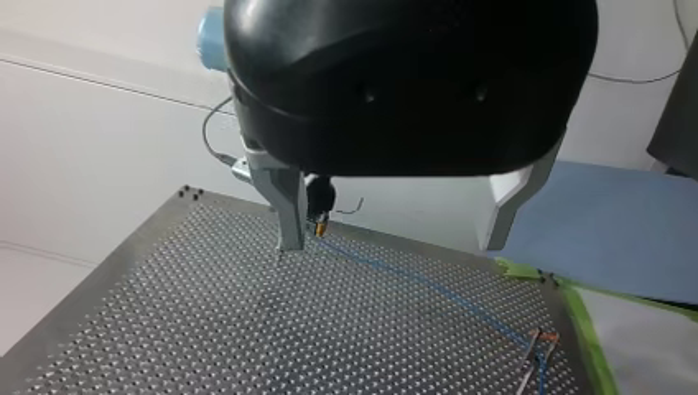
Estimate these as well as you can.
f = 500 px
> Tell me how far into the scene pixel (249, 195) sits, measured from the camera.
Roughly 160.5 centimetres from the viewpoint.
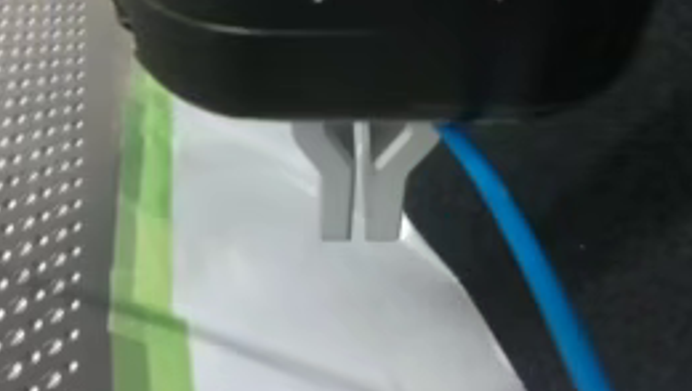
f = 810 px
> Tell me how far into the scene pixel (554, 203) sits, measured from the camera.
Roughly 76.1 centimetres from the viewpoint.
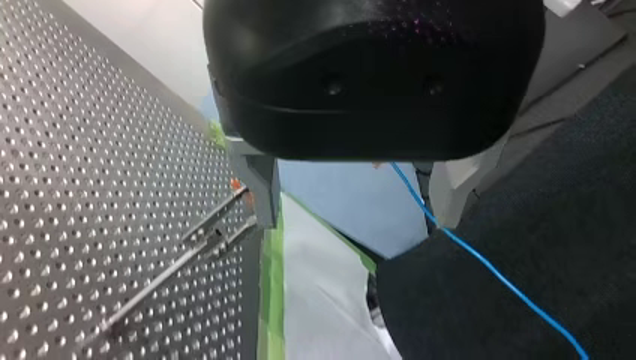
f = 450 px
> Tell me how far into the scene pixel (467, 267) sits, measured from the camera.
Roughly 80.4 centimetres from the viewpoint.
